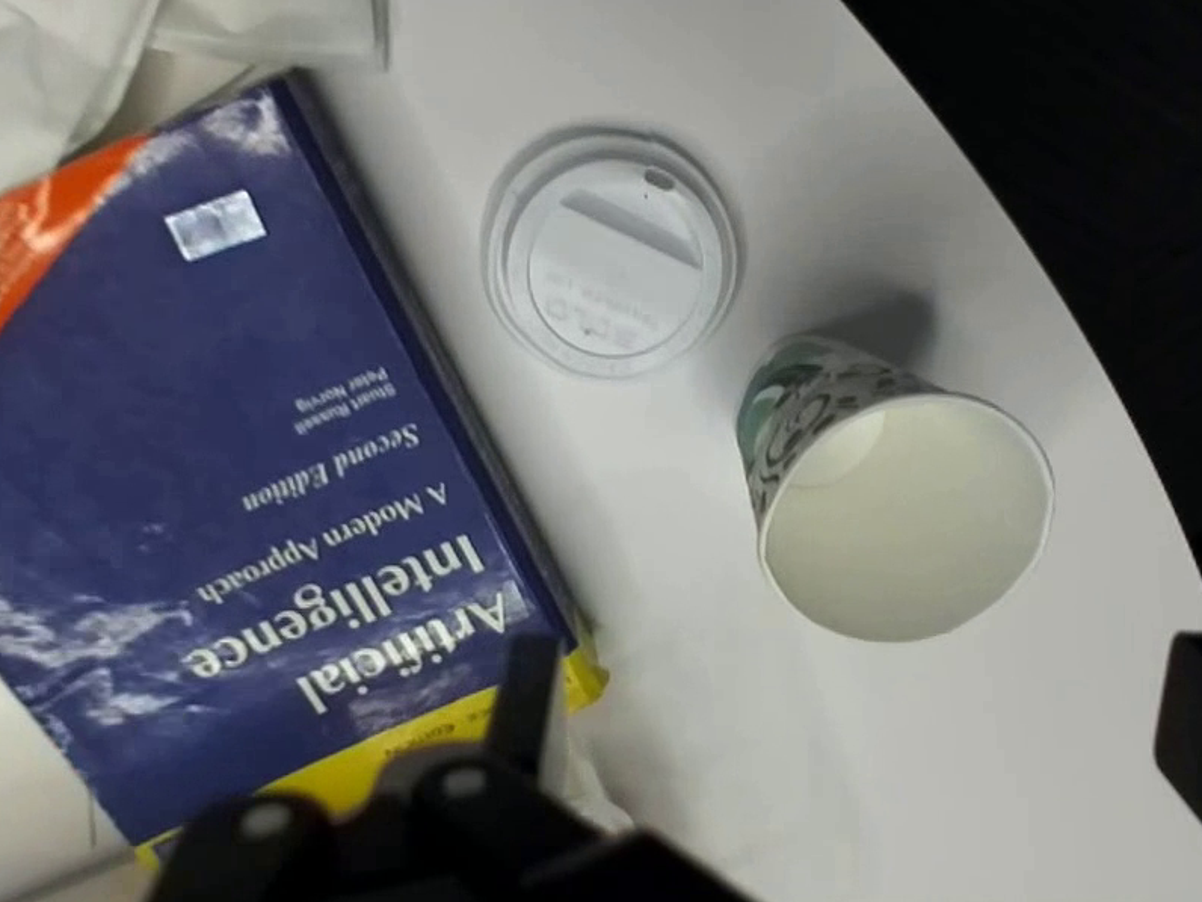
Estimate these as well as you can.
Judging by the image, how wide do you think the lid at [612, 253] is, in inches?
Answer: That'd be about 3.3in.
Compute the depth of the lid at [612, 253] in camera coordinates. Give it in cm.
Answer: Its depth is about 36.7cm.
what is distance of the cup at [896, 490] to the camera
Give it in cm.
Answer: The camera is 35.6cm from the cup at [896, 490].
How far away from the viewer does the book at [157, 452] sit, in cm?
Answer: Somewhere near 35.1cm.
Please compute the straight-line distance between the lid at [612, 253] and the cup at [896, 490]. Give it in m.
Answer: approx 0.121m
